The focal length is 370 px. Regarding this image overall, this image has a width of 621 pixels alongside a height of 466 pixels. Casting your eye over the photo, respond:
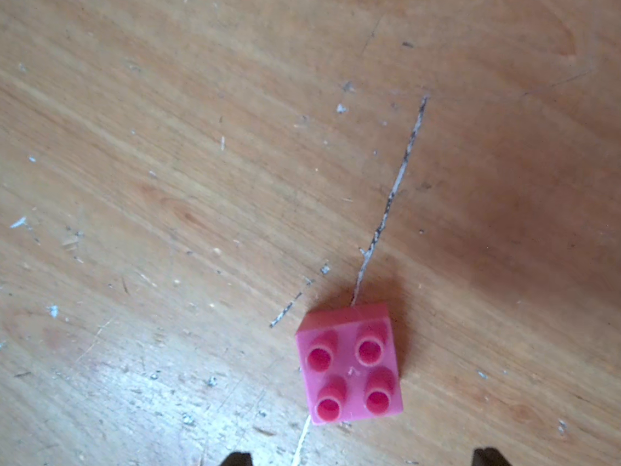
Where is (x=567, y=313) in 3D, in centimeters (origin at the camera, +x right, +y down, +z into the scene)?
(9.7, 2.8, 12.5)

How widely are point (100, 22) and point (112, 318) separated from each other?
0.10 m

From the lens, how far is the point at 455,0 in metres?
0.13

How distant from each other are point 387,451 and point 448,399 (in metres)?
0.03

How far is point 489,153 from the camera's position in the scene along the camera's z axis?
12.7 cm

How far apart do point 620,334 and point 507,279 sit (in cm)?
4.8

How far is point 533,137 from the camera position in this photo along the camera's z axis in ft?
0.41

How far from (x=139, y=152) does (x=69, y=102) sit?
30mm

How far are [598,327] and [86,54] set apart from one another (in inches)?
8.29

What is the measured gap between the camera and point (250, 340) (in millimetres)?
148

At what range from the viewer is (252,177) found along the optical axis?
143 millimetres

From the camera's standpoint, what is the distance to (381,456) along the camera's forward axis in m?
0.14

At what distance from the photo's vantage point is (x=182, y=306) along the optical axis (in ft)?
0.50

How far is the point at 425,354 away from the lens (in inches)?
5.34

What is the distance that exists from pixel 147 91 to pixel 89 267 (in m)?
0.07

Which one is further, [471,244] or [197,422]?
[197,422]

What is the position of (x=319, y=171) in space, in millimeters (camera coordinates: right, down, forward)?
(4, -21, 138)

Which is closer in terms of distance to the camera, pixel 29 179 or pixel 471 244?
pixel 471 244

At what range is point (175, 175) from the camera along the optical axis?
14.8 centimetres

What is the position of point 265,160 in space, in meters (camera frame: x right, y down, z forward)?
(-0.015, -0.024, 0.141)
